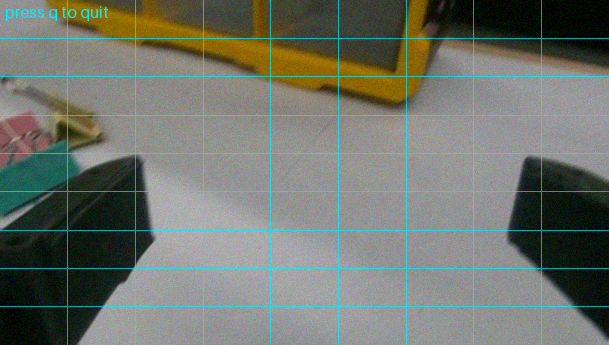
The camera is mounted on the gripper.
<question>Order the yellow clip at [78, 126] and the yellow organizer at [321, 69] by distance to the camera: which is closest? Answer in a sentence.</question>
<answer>The yellow clip sits closer.</answer>
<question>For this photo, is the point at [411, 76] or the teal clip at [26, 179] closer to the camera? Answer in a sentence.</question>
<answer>The teal clip at [26, 179] is closest.</answer>
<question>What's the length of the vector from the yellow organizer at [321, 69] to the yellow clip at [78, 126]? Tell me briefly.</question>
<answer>Somewhere around 17.0 cm.</answer>
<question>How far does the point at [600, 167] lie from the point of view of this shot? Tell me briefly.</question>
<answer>Approximately 23.3 cm.</answer>
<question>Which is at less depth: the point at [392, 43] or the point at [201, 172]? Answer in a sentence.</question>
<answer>The point at [201, 172] is nearer.</answer>
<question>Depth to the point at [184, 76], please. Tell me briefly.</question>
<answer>Around 30.9 cm.</answer>
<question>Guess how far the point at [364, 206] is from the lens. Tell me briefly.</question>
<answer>19.7 cm or so.</answer>
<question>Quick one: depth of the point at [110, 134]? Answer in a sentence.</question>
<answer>Its depth is about 23.7 cm.</answer>
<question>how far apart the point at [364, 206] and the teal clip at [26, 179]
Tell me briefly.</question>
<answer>Roughly 17.0 cm.</answer>
